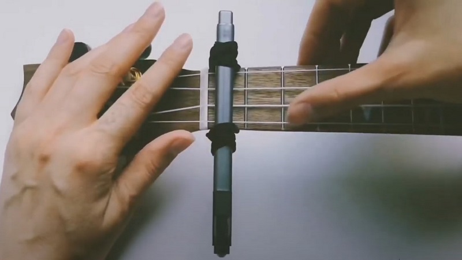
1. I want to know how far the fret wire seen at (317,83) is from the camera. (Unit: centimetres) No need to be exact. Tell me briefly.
Approximately 39 cm.
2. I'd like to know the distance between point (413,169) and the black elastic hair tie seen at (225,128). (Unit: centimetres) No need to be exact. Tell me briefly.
Best guess: 13 cm.
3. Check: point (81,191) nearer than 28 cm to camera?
nope
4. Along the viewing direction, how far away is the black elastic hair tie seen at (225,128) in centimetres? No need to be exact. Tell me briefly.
About 38 cm.
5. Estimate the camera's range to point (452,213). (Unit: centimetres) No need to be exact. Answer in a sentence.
It's about 41 cm away.
